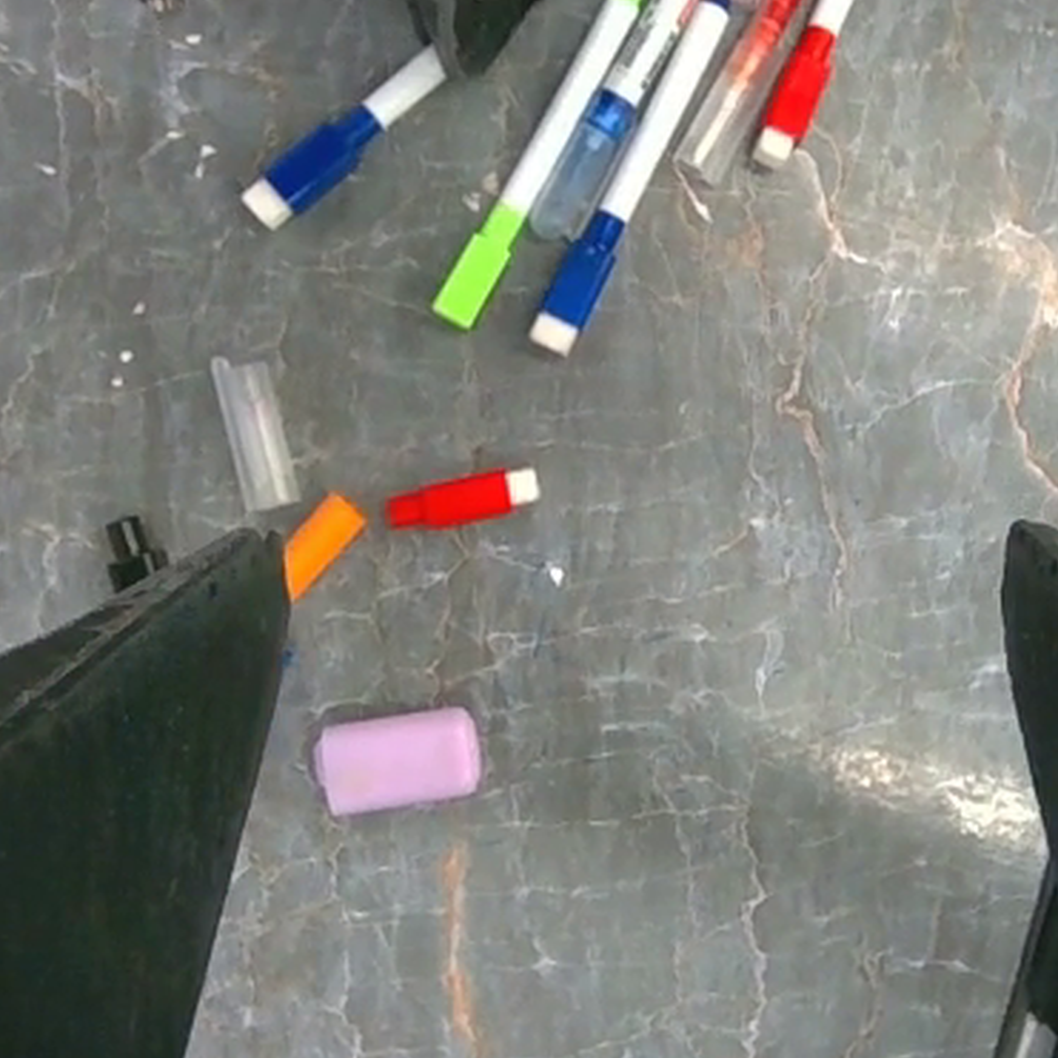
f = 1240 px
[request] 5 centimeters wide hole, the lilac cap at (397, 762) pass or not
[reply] yes
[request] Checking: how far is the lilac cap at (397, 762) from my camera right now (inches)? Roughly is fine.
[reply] 13 inches
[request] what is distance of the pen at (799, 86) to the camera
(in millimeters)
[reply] 342 millimeters
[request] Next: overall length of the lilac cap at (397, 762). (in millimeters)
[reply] 43 millimeters
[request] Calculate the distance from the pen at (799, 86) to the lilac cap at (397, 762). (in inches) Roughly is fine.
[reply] 8 inches
